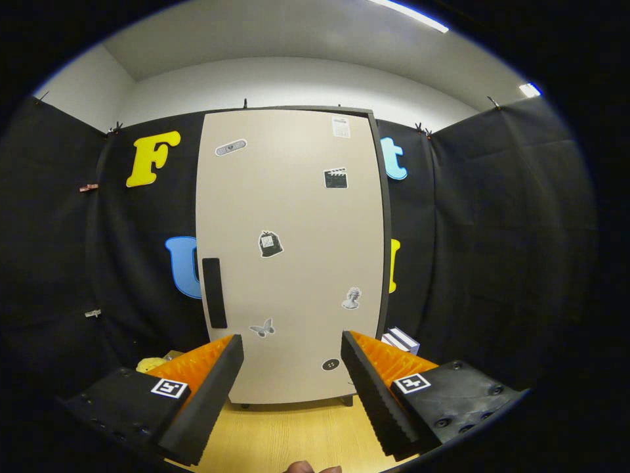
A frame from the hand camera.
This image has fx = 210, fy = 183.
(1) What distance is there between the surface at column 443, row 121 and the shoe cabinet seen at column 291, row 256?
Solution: 165.9 cm.
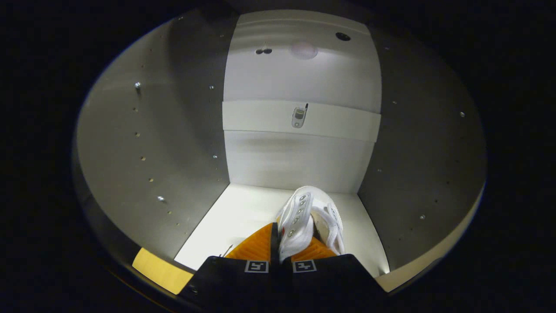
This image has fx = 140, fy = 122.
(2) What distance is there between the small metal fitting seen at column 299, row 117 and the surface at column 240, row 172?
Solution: 19.9 cm.
